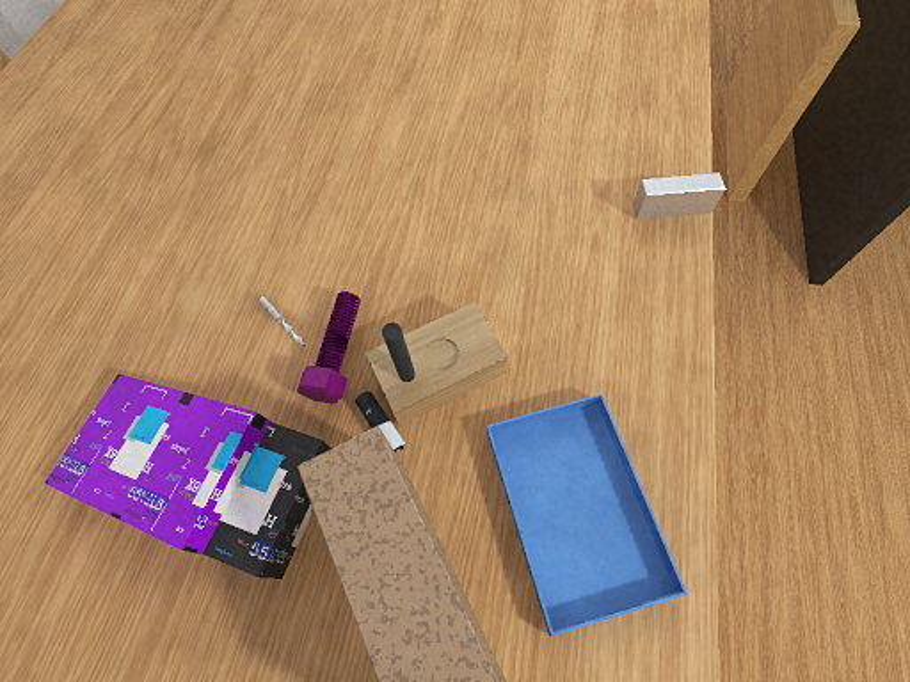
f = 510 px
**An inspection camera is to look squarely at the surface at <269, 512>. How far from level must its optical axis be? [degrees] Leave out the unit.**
90

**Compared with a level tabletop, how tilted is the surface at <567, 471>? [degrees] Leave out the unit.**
0

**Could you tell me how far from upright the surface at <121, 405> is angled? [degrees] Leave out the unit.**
73

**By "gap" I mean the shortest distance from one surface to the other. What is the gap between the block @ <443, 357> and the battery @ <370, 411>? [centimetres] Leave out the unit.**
0.4

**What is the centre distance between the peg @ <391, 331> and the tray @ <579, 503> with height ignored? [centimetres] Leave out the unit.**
14.5

